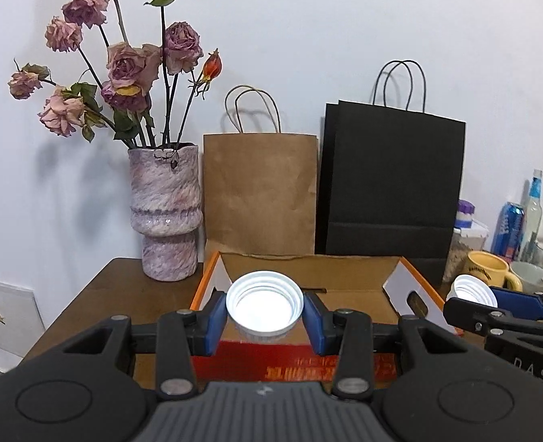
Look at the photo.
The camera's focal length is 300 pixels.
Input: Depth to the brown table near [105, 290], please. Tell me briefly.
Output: Close to 473 mm.
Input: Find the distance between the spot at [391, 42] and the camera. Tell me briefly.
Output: About 503 mm from the camera.
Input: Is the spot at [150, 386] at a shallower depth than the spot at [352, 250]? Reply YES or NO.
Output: YES.
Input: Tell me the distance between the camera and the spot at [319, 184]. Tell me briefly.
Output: Roughly 563 mm.
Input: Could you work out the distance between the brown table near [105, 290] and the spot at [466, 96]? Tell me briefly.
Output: I'd say 844 mm.
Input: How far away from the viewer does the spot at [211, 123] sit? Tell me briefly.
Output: About 552 mm from the camera.
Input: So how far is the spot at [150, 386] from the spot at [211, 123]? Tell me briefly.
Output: They're about 461 mm apart.
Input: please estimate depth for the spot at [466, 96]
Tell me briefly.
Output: 534 mm, roughly.
